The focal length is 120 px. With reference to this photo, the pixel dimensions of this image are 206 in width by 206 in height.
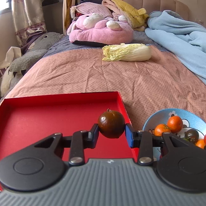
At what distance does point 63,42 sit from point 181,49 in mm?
693

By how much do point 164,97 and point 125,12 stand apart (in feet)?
3.434

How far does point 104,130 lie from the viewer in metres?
0.142

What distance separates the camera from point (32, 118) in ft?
0.837

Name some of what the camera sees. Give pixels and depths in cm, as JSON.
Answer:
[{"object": "pink dotted bedspread", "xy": [93, 76], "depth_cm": 38.7}, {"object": "blue patterned bowl", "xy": [193, 117], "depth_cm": 24.2}, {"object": "red tray", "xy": [30, 120], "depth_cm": 24.9}, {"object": "dark brown tomato", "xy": [111, 124], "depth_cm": 13.9}, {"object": "napa cabbage", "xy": [127, 52], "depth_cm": 43.5}]

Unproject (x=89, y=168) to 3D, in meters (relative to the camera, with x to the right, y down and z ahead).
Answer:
(-0.008, 0.035, 0.056)

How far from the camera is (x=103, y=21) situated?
50.9cm

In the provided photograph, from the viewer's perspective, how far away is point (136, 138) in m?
0.102

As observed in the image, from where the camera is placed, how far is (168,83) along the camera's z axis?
360mm

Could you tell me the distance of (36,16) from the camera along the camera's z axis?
3.087 ft

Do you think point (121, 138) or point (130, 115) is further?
point (130, 115)

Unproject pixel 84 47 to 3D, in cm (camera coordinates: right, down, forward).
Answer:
(-9.8, -29.1, 56.3)

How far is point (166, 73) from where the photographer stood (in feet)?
1.284

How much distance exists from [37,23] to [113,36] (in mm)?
1174

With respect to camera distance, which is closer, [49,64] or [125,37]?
[49,64]

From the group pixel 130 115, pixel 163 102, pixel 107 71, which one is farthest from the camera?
pixel 107 71

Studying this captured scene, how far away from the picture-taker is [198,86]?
36.4cm

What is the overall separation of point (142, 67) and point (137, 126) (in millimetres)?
265
